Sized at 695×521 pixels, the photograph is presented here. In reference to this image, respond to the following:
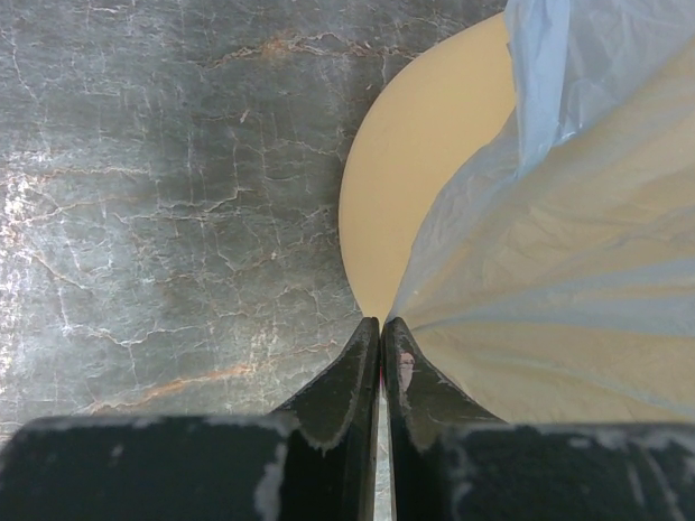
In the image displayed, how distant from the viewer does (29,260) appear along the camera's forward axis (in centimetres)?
21.8

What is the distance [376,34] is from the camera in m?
0.263

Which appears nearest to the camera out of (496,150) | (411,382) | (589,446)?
(589,446)

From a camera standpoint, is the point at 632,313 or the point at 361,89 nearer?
the point at 632,313

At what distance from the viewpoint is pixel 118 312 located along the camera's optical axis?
0.776 ft

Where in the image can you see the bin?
[409,185]

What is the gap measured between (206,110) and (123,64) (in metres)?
0.038

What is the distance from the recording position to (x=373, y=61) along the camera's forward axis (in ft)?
0.871

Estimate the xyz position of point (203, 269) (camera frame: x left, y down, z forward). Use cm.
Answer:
(7.1, 0.5, 24.9)

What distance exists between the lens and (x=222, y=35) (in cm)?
23.2

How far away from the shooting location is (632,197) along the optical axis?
0.237 m

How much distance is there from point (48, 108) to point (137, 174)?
0.041 m

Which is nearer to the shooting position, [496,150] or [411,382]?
[411,382]

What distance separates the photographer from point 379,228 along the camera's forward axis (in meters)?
0.255

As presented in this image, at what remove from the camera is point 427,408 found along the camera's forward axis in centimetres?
7.8

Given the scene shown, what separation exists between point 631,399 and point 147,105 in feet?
0.904

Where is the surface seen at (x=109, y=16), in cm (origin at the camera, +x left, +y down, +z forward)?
(10.0, -10.3, 21.3)

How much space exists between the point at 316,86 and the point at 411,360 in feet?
0.628
